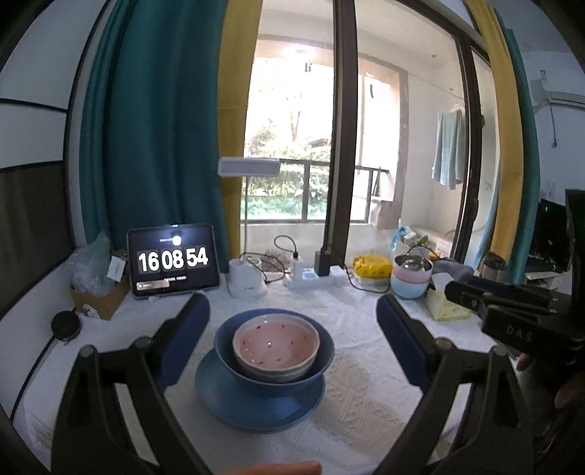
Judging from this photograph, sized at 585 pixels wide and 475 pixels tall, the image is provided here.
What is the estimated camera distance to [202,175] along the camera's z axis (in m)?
0.528

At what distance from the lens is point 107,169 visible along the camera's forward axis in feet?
1.480

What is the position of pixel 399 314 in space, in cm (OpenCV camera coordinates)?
(5.1, 3.7, 9.2)

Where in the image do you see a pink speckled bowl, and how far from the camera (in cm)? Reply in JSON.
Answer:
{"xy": [276, 345], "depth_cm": 33.2}

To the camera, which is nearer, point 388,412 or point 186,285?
point 388,412

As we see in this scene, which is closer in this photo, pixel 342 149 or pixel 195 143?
pixel 195 143

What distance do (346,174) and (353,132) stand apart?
0.515 ft

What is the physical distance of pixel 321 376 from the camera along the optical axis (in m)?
0.292

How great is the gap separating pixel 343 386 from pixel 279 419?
132 millimetres

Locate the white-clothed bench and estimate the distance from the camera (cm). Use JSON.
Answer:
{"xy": [366, 322], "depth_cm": 48.6}

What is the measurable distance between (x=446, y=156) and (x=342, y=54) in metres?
1.539

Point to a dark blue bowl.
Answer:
(318, 365)

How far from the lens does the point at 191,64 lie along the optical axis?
15.70 inches

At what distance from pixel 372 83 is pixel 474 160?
1.559 m

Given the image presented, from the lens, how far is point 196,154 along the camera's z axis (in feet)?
1.645

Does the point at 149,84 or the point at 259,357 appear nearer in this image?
the point at 259,357

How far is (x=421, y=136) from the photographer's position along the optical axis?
2017 mm

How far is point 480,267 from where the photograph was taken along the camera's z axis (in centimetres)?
44.0

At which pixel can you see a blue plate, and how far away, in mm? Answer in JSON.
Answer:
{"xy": [256, 406], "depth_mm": 250}

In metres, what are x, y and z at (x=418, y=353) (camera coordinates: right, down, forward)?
(0.051, 0.046, 0.069)

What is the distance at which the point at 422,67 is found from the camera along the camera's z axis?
1625 mm
